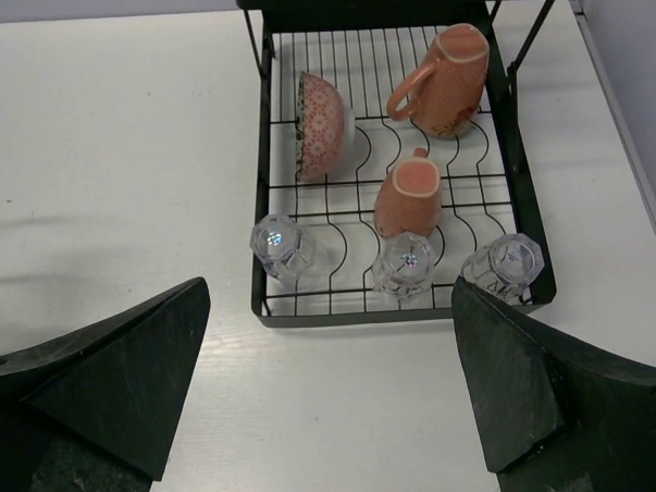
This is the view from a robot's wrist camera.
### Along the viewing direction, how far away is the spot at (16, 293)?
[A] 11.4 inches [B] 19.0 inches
B

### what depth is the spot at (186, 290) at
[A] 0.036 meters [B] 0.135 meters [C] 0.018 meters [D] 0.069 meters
B

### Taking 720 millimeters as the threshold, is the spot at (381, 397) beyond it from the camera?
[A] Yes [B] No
B

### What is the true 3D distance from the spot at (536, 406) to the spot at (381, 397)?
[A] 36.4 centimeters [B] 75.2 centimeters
A

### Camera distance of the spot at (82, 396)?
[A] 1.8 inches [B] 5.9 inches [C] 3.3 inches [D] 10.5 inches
C

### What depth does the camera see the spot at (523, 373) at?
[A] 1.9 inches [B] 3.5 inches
B

